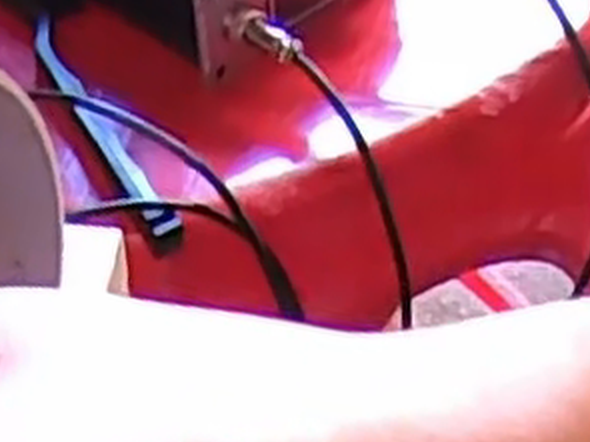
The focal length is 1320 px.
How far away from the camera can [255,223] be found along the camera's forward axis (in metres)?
0.451

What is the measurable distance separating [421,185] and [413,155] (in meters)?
0.012

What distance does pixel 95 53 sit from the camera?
52.4cm

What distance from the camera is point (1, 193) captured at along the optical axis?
1.019 feet

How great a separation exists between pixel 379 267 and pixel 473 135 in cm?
5.9

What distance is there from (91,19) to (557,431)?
375 mm

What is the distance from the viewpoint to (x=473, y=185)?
48.8 cm

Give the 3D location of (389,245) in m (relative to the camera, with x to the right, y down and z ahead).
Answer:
(0.033, 0.008, 0.475)

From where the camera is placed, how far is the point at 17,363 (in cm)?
16.4

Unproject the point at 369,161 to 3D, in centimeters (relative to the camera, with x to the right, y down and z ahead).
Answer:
(2.5, -2.1, 45.9)

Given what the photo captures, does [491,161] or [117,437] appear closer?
[117,437]

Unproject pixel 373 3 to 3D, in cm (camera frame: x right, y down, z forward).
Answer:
(3.1, -8.6, 52.3)

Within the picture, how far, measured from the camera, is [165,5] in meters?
0.489

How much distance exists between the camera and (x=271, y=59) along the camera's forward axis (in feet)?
1.555

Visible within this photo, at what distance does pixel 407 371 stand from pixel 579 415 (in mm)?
24

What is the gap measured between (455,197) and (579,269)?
0.086 meters

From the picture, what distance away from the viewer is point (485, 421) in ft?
0.578

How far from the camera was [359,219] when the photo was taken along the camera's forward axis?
1.533ft
